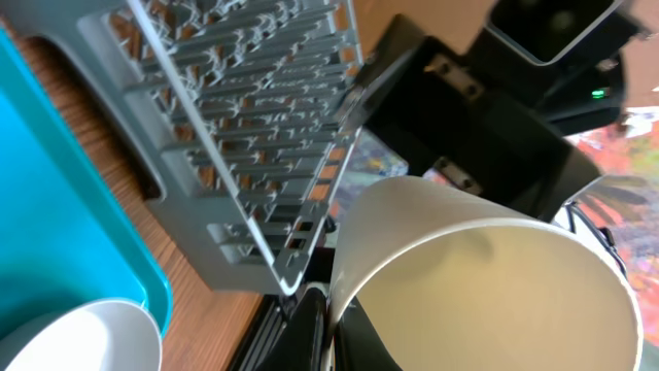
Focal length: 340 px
Relative to the camera, point [164, 341] sits at a depth of 34.1 cm.
Point [400, 292] has a depth from the camera of 14.8 cm.
Point [113, 285] sits 28.9 cm from the camera.
